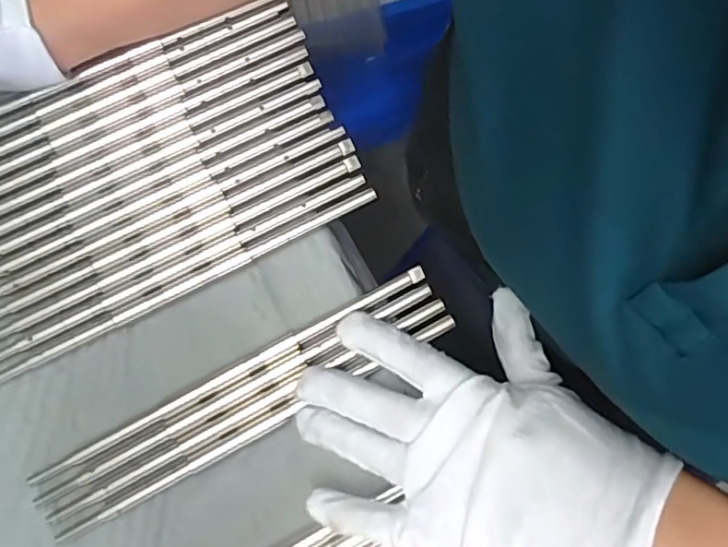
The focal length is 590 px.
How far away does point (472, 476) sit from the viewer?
9.65 inches

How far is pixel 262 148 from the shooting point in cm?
31.9

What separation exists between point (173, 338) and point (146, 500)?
0.252 ft

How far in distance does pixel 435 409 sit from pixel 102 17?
249mm

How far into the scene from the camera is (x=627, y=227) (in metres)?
0.18

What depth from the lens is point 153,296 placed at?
12.14 inches

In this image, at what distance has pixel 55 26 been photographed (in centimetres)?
29.0

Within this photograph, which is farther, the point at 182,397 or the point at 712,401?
the point at 182,397

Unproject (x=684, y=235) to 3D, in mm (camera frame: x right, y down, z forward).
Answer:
(98, -12, 174)

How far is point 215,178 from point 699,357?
24.1cm

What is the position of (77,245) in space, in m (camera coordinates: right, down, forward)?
(-0.146, -0.015, 0.314)

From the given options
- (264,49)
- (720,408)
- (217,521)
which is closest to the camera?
(720,408)

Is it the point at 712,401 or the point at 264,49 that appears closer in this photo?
the point at 712,401

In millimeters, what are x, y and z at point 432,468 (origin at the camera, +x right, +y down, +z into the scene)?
(30, 83, 256)

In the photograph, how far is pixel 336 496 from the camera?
0.28 m

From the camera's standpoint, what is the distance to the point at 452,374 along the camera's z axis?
10.71 inches

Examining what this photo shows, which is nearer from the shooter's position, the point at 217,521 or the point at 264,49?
the point at 217,521

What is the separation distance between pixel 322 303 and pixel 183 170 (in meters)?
0.10

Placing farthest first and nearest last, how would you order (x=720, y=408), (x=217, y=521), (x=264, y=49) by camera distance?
1. (x=264, y=49)
2. (x=217, y=521)
3. (x=720, y=408)

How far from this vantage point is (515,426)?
249mm

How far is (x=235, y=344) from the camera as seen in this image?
31.0 cm

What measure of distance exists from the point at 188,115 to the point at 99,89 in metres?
0.05

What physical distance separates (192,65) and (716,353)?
286 millimetres
